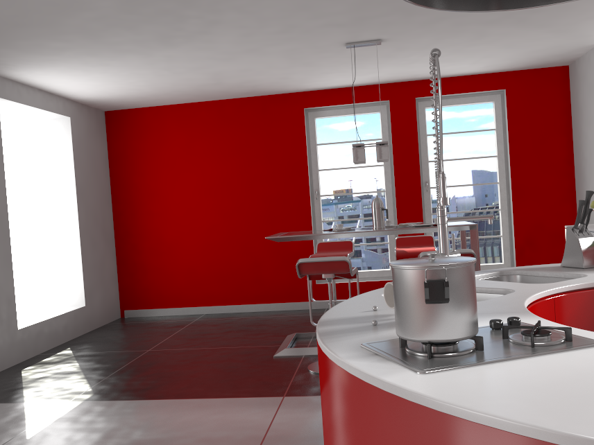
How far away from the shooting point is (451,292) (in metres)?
1.29

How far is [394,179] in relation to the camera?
721 centimetres

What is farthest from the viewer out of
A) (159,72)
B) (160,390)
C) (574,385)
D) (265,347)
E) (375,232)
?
(159,72)

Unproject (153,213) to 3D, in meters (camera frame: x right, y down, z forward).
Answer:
(-1.79, -0.12, 7.61)

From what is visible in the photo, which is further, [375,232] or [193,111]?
[193,111]

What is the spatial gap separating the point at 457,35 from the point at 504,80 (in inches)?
78.3

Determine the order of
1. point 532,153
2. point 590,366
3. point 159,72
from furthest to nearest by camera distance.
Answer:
point 532,153 → point 159,72 → point 590,366

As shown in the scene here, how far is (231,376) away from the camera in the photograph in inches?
180

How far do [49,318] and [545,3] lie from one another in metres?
5.72

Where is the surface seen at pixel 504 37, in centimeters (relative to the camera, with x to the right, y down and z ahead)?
(183, -164, 548)

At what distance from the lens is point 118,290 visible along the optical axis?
25.2 ft

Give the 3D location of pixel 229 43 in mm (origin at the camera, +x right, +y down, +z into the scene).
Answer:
(-551, -1460, 5013)

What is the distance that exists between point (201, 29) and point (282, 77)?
1.98m

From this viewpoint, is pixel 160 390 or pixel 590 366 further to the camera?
pixel 160 390

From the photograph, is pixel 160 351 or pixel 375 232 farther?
pixel 160 351

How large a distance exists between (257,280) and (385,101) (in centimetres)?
262

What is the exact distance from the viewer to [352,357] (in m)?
1.37

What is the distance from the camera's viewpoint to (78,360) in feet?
17.9

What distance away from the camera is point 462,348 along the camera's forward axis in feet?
4.38

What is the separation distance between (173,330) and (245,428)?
327cm

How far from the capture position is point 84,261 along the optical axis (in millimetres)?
6856

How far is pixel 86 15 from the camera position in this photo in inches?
161

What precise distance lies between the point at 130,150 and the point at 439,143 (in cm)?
578
